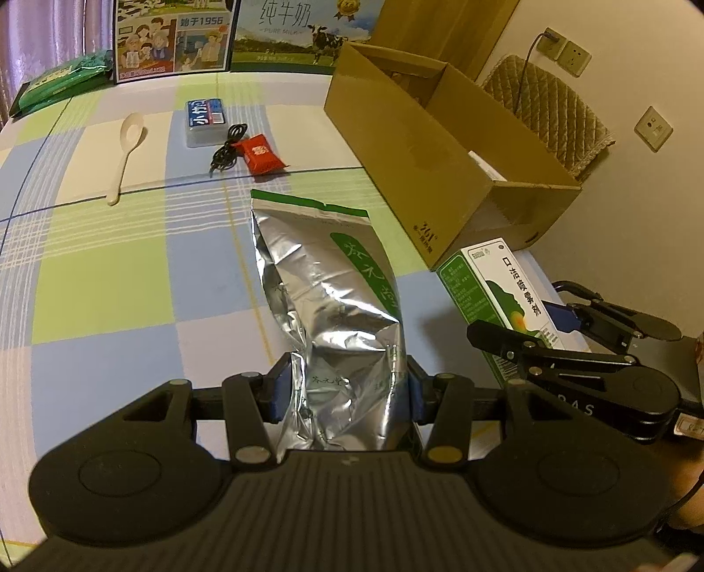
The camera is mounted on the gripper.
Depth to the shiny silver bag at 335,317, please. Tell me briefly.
I'd estimate 13.2 centimetres.
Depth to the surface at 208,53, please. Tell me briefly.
I'd estimate 44.5 centimetres.
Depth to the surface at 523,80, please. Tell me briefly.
I'd estimate 70.5 centimetres.
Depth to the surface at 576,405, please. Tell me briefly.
I'd estimate 11.5 centimetres.
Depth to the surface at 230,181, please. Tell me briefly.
I'd estimate 34.6 centimetres.
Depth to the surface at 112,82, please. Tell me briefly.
I'd estimate 39.7 centimetres.
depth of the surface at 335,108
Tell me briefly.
It's roughly 45.4 centimetres from the lens.
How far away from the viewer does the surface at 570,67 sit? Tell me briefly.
The camera is 60.4 centimetres from the surface at 570,67.
